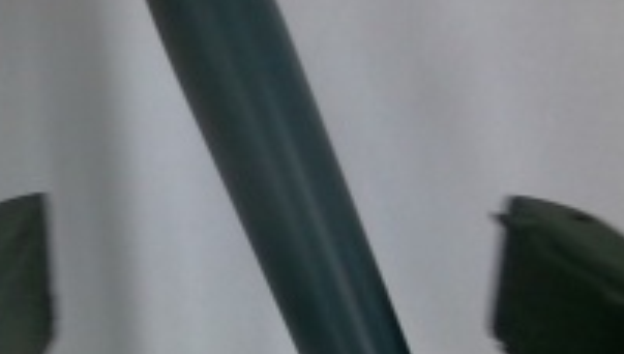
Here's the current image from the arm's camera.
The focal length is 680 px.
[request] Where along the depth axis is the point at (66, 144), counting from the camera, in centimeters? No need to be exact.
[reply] 19cm
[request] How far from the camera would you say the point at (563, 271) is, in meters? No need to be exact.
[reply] 0.08m
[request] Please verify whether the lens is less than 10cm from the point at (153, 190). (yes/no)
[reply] No
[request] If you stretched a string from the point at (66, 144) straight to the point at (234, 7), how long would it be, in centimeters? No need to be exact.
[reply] 12cm
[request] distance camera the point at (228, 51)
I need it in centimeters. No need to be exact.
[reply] 9cm
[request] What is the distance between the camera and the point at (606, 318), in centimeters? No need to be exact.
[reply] 8cm
